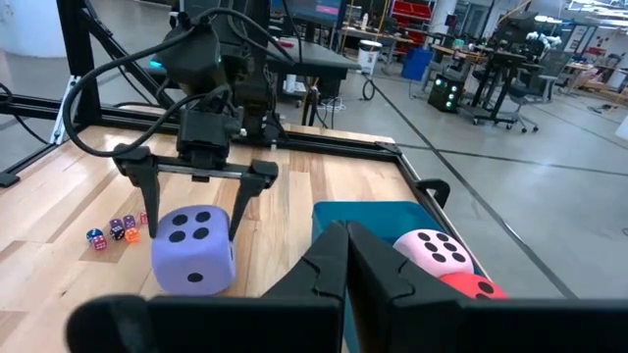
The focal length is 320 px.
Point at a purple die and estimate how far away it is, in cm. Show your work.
Position in the image: (190, 246)
Endpoints: (151, 256), (231, 246)
Apparent size = sqrt((231 - 151)**2 + (256 - 246)**2) = 81 px
Actual size ~ 8.3 cm
Distance from the camera = focal length * actual size / apparent size = 320 * 8.3 / 81 = 32.8 cm
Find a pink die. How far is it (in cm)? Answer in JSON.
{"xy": [430, 248], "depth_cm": 40.0}
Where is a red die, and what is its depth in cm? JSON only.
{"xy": [472, 284], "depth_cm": 35.5}
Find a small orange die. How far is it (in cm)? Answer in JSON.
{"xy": [131, 233], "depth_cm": 43.4}
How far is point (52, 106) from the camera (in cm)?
71.4
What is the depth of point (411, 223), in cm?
52.7
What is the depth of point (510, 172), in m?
3.09
